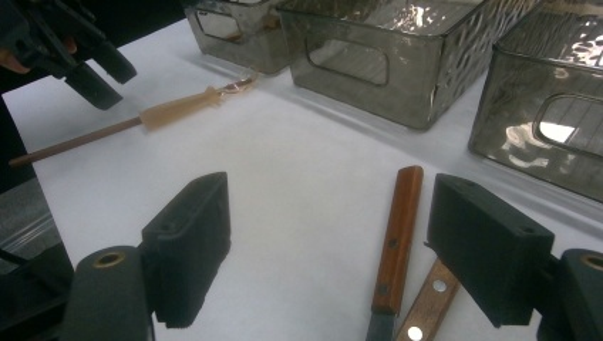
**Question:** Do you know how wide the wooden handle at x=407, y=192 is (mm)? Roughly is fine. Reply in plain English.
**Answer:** About 13mm, judging by the image.

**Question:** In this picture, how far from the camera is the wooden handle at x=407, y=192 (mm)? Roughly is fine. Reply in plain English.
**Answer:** It's roughly 189mm from the lens.

